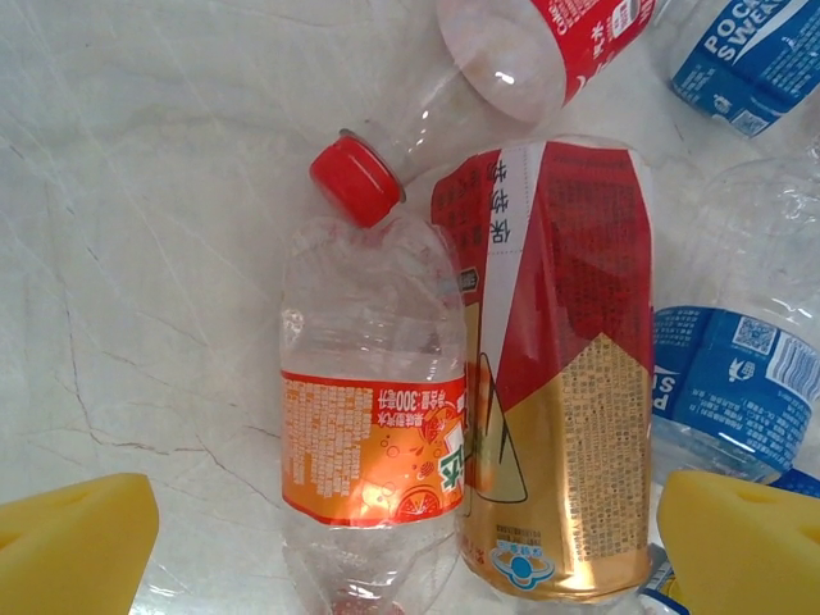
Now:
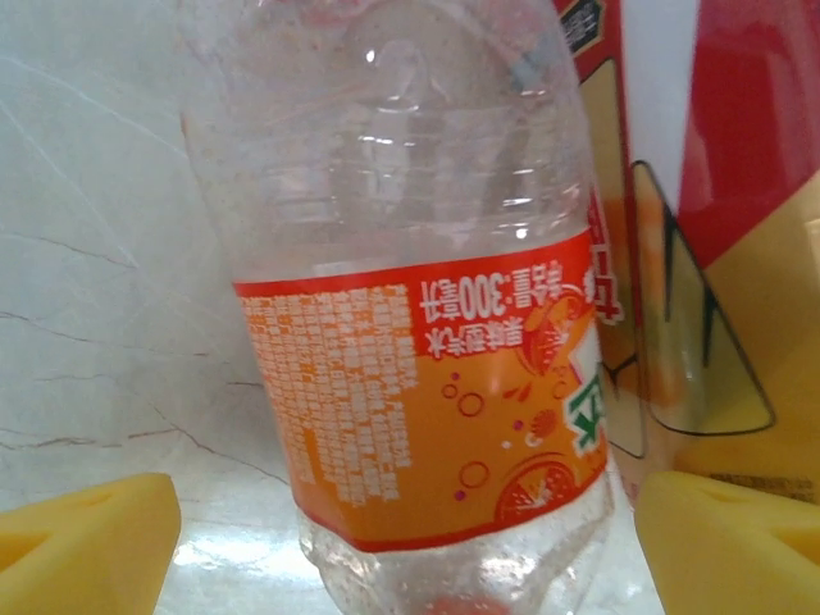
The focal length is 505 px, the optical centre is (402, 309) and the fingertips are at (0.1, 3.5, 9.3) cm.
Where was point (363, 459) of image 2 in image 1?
[335, 472]
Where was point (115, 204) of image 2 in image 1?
[204, 306]
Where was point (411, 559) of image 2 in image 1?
[348, 532]
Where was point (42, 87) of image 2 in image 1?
[182, 234]
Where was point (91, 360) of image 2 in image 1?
[165, 396]
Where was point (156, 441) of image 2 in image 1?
[191, 455]
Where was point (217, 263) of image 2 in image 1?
[256, 352]
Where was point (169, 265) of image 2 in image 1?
[227, 347]
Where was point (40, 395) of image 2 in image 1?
[128, 413]
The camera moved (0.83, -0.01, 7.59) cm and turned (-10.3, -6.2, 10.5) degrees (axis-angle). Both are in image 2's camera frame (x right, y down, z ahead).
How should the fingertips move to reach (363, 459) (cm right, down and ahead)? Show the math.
In image 1: (335, 472)
Lens distortion: small
Without the rotation = (335, 472) rotated by (10.3, 6.2, -10.5) degrees = (413, 380)
Parallax in y = 380 - 459 = -79 px
Pixels from centre = 380 - 309 = 71 px
Depth = (focal length * move down - pixels from centre * move ahead) / parallax = (505 * (-0.01) - 71 * 7.59) / (-79) = (-5.05 - 538.89) / (-79) = -543.94 / (-79) = 6.9 cm
Right of the camera = (x - centre x) * depth / focal length = (363 - 402) * 6.9 / 505 = -0.5 cm
Down from the camera = (y - centre y) * depth / focal length = (459 - 309) * 6.9 / 505 = 2.0 cm
From the fingertips = (right, down, depth) - fingertips = (-0.5, 2.0, 6.9) - (0.1, 3.5, 9.3) = (-0.6, -1.5, -2.4) cm
Between the fingers? no
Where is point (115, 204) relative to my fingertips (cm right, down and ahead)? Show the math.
In image 1: (204, 306)
Lens distortion: small
Without the rotation = (204, 306) rotated by (10.3, 6.2, -10.5) degrees = (257, 247)
Parallax in x = 257 - 115 = 142 px
Pixels from centre = 257 - 402 = -145 px
Depth = (focal length * move right - pixels from centre * move ahead) / parallax = (505 * 0.83 - (-145) * 7.59) / 142 = (419.15 - (-1100.55)) / 142 = 1519.7 / 142 = 10.7 cm
Right of the camera = (x - centre x) * depth / focal length = (115 - 402) * 10.7 / 505 = -6.1 cm
Down from the camera = (y - centre y) * depth / focal length = (204 - 309) * 10.7 / 505 = -2.2 cm
From the fingertips = (right, down, depth) - fingertips = (-6.1, -2.2, 10.7) - (0.1, 3.5, 9.3) = (-6.2, -5.7, 1.4) cm
Between the fingers? no
